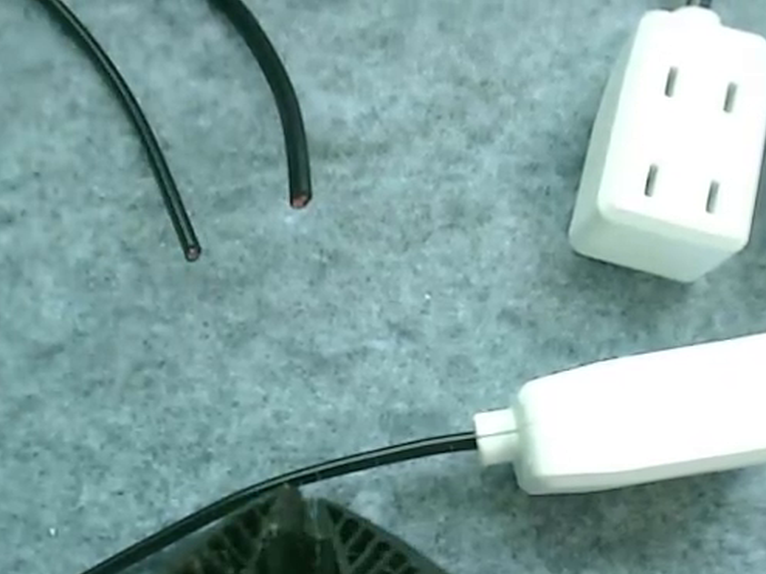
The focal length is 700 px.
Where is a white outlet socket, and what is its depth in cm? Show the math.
Pixel: (669, 146)
Edge pixels: (594, 122), (762, 160)
Size in the image = √((762 − 594)² + (160 − 122)²) = 172 px
True size ≈ 3.2 cm
Distance from the camera = focal length × true size / size in the image = 700 × 3.2 / 172 = 13.0 cm
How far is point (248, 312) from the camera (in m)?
0.149
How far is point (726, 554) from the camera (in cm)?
13.7
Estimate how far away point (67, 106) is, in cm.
16.0
